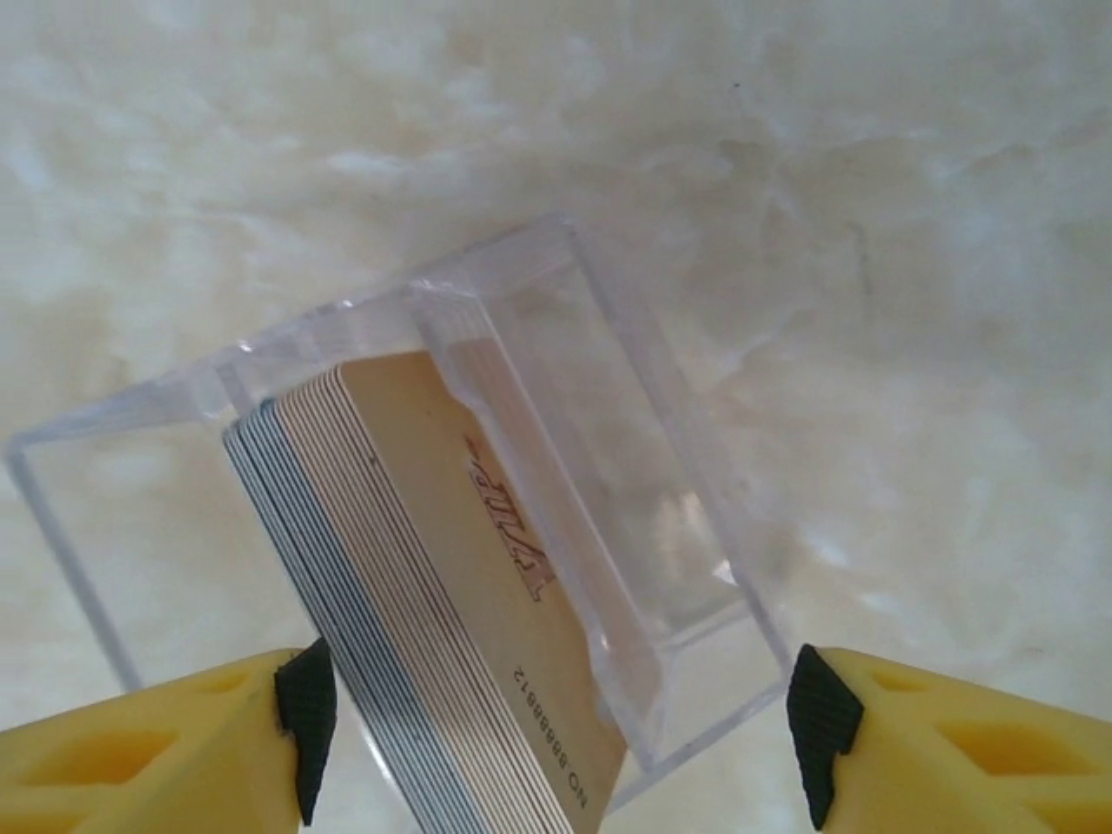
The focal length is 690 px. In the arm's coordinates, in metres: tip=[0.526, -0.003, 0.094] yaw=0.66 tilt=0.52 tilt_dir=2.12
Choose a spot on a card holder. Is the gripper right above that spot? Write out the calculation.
Card holder: pixel (574, 400)
Where the gripper would land: (550, 636)
Gap right in the picture ≈ 0.010 m
Gap up in the picture ≈ 0.047 m
Picture right, in the arm's axes = (cos(yaw), sin(yaw)) = (cos(0.66), sin(0.66)) = (0.790, 0.613)
Picture up, in the arm's axes = (-sin(yaw), cos(yaw)) = (-0.613, 0.790)
Move = gap right * picture right + gap up * picture up = 0.010 * (0.790, 0.613) + 0.047 * (-0.613, 0.790) = (-0.021, 0.043) m
Target = tip + move = (0.526, -0.003) + (-0.021, 0.043) = (0.505, 0.040) m
Length of the move = sqrt((-0.021)^2 + 0.043^2) = 0.048 m
Lined up (within 0.02 m)? 0.048 >= 0.02, so no
